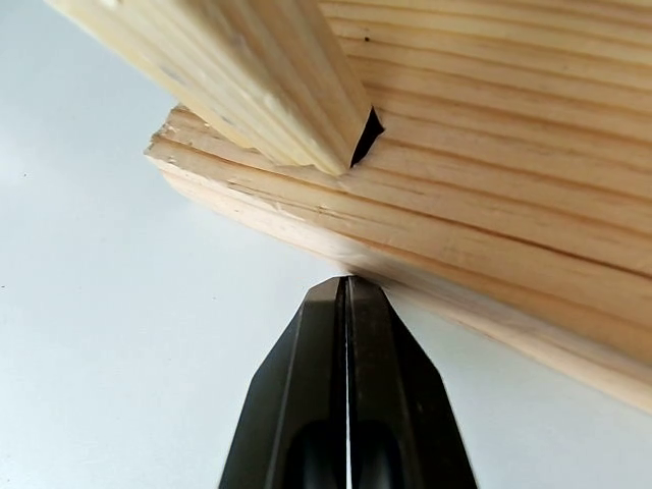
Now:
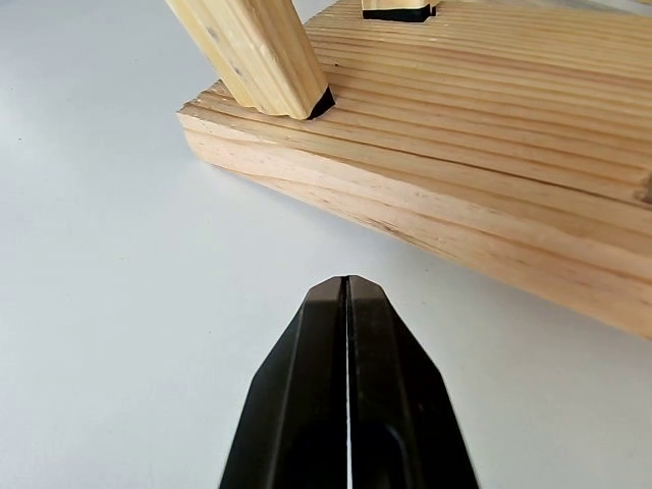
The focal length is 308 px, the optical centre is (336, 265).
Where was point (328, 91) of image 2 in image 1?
moved
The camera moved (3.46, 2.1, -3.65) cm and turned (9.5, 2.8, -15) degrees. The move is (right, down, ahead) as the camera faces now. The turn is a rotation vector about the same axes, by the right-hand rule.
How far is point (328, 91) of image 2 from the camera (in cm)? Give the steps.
In image 1: it moved, so can't triangulate
Estimated depth ≈ 12.3 cm
